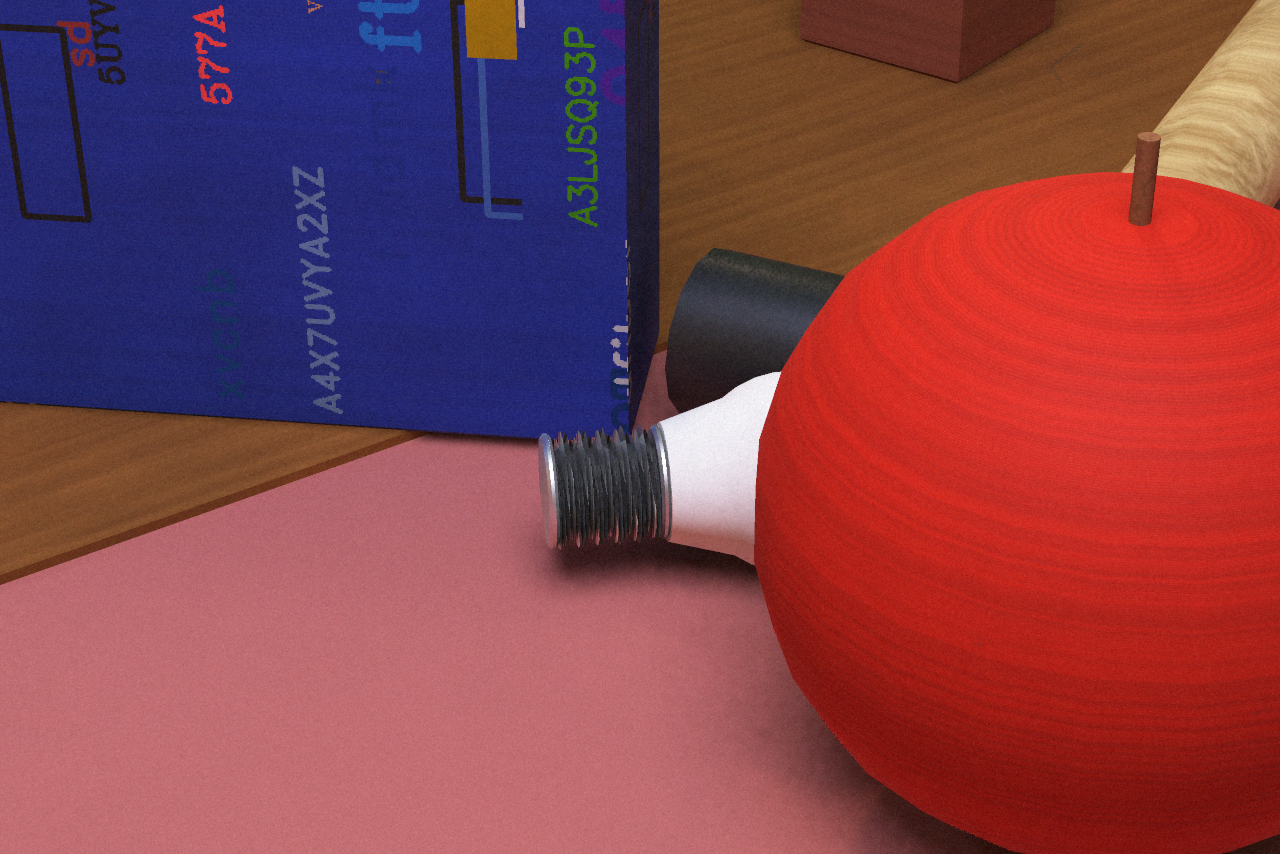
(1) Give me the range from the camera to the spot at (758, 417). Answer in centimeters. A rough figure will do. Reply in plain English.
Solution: The spot at (758, 417) lies at roughly 33 centimetres from the camera.
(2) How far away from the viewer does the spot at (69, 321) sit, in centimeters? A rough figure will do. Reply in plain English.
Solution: Seen from the camera, the spot at (69, 321) lies at a depth of 37 centimetres.
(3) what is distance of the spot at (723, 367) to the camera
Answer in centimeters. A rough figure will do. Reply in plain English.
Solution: The estimated depth of the spot at (723, 367) from the camera is 36 centimetres.
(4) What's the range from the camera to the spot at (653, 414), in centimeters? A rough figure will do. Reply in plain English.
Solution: Along the camera's viewing axis, the spot at (653, 414) is 38 centimetres out.
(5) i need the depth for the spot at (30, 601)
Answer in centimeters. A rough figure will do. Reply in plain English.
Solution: The spot at (30, 601) has a depth from the camera of 34 centimetres.
